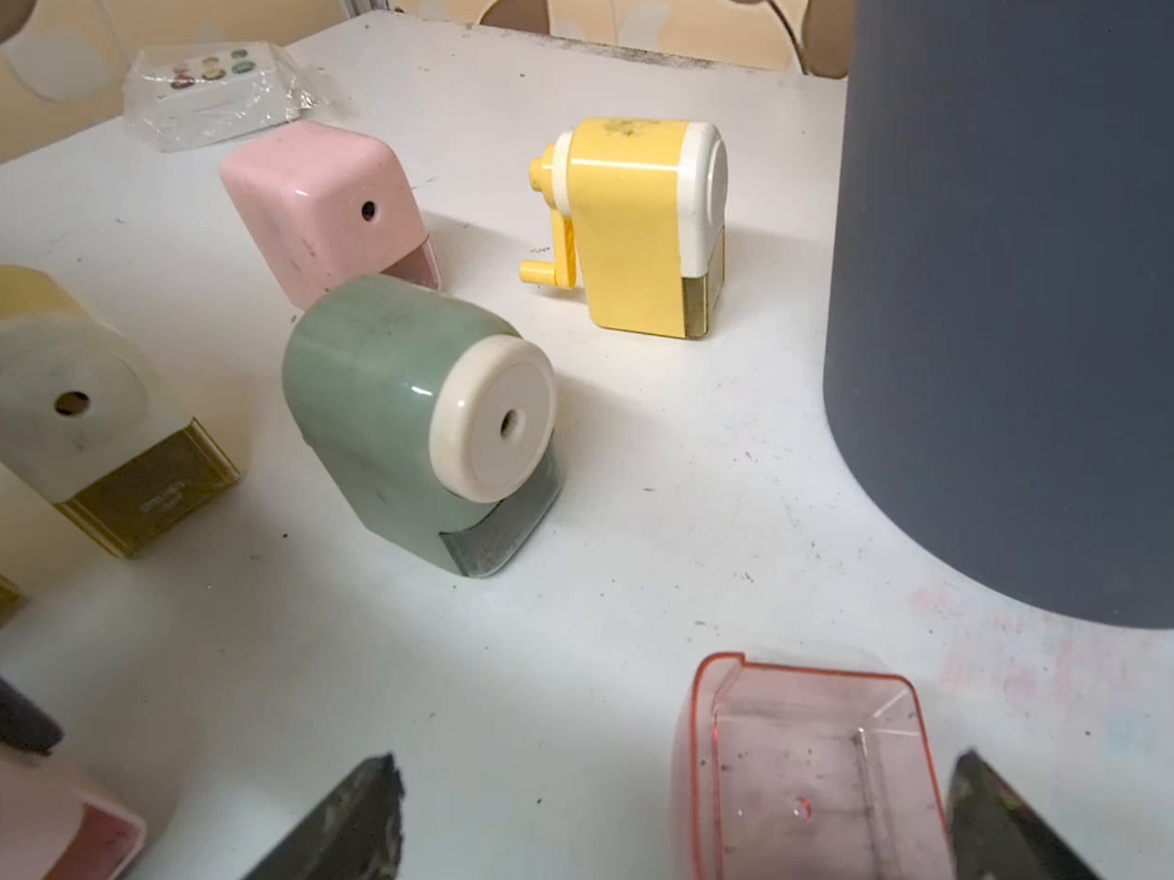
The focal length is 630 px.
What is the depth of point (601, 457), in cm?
26.5
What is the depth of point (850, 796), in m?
0.180
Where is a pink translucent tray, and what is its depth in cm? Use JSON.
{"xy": [816, 808], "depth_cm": 17.8}
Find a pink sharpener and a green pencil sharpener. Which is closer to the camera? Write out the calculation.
Pink sharpener: pixel (319, 188), depth ≈ 26.9 cm
Green pencil sharpener: pixel (419, 385), depth ≈ 17.7 cm
Depths: 17.7 < 26.9
Closer to the camera: green pencil sharpener
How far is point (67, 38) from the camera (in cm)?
52.0
